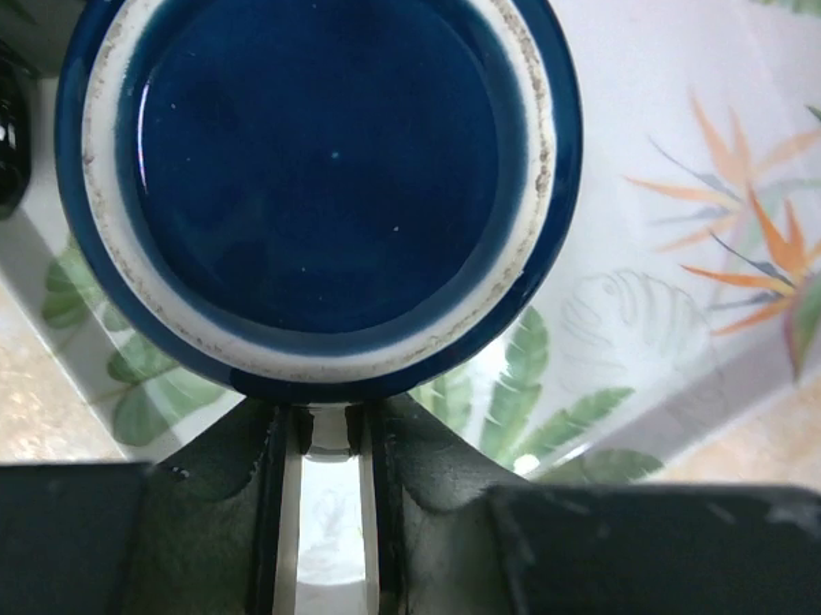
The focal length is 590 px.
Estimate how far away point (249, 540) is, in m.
0.08
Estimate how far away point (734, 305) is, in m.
0.21
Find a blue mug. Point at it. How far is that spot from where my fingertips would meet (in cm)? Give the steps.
Where the fingertips would meet: pixel (331, 364), depth ≈ 14.9 cm
Blue mug: pixel (319, 137), depth ≈ 9.2 cm
Forward = object depth - fingertip depth = 9.2 - 14.9 = -5.7 cm
Right of the fingertips ≈ -0.2 cm
Down from the fingertips ≈ -4.3 cm
Distance = sqrt(forward^2 + right^2 + down^2) = sqrt((-5.7)^2 + (-0.2)^2 + (-4.3)^2) = 7.1 cm
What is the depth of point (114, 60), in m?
0.09
